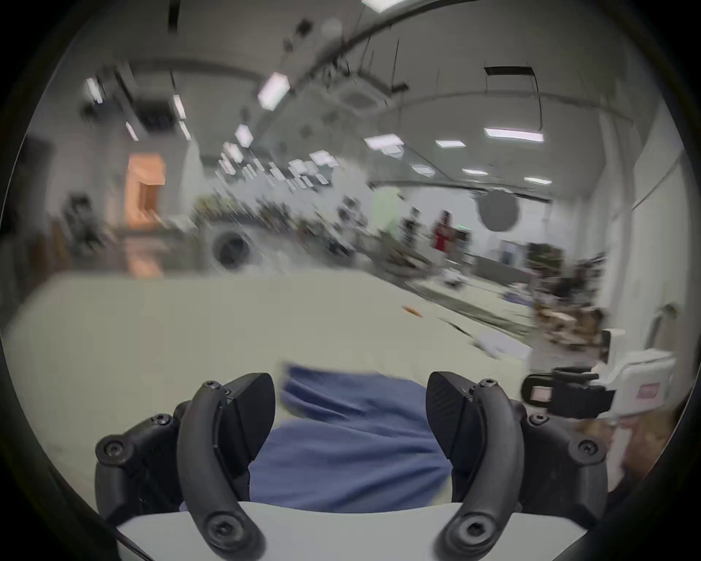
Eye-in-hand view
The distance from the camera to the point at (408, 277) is 2411 mm.
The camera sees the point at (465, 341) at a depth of 675 mm.
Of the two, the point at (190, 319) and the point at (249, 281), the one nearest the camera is the point at (190, 319).
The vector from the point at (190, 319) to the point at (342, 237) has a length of 5139 mm.
